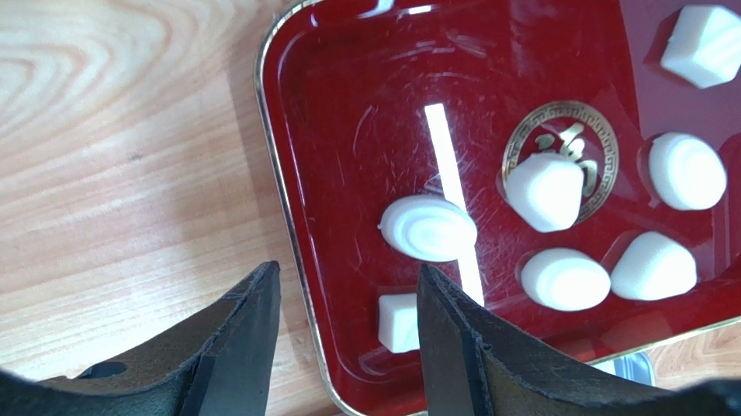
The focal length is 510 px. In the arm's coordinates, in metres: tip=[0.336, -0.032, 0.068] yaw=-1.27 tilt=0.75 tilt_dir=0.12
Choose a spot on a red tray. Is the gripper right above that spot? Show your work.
Red tray: pixel (503, 39)
Spot straight below the gripper: (326, 241)
Gap right in the image ~ 0.072 m
Gap up in the image ~ 0.081 m
Image right, in the arm's axes = (cos(yaw), sin(yaw)) = (cos(-1.27), sin(-1.27)) = (0.296, -0.955)
Image up, in the arm's axes = (-sin(yaw), cos(yaw)) = (0.955, 0.296)
Move = gap right * image right + gap up * image up = 0.072 * (0.296, -0.955) + 0.081 * (0.955, 0.296) = (0.099, -0.045) m
Target = tip + move = (0.336, -0.032) + (0.099, -0.045) = (0.435, -0.077) m
Length of the move = sqrt(0.099**2 + (-0.045)**2) = 0.109 m
Lined up (within 0.02 m)? 0.109 >= 0.02, so no
